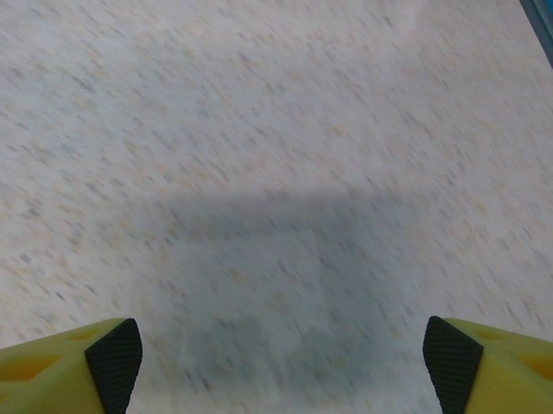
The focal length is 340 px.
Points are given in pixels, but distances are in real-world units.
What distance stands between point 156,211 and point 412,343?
0.131 meters

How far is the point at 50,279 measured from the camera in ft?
0.455

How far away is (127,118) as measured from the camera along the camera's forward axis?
0.170 m

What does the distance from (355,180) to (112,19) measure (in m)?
0.164

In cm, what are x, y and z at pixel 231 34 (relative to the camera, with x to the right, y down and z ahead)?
(-2.8, -10.4, 19.9)

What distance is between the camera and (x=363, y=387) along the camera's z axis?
14.2cm

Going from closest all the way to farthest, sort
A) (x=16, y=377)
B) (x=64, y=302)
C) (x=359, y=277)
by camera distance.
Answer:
(x=16, y=377) → (x=64, y=302) → (x=359, y=277)

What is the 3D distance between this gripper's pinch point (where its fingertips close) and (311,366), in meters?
0.060

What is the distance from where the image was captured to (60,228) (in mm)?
146

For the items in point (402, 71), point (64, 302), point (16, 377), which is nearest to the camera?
point (16, 377)

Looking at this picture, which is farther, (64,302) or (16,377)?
(64,302)

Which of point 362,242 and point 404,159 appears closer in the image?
point 362,242

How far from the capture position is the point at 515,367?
0.063m

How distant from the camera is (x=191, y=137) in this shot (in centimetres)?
17.1

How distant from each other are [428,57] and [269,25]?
4.10 inches

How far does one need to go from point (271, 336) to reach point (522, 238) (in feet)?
0.473

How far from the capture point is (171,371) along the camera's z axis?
5.27 inches

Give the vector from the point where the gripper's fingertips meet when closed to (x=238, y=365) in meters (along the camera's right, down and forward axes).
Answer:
(-0.017, 0.029, 0.045)

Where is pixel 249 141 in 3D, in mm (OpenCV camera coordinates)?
(-15, -36, 175)

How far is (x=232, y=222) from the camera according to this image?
0.159 meters

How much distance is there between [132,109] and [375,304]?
0.504 feet

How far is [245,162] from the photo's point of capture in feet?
0.561

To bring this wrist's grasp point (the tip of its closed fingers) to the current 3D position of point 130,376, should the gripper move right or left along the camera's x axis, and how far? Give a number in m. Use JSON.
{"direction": "left", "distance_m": 0.040}

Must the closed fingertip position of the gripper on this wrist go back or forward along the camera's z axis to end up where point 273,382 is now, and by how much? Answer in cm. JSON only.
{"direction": "forward", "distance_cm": 4.5}

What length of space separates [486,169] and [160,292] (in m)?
0.187

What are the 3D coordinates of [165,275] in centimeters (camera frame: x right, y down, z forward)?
(-4.9, 2.8, 14.6)

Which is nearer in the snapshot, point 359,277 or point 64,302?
point 64,302
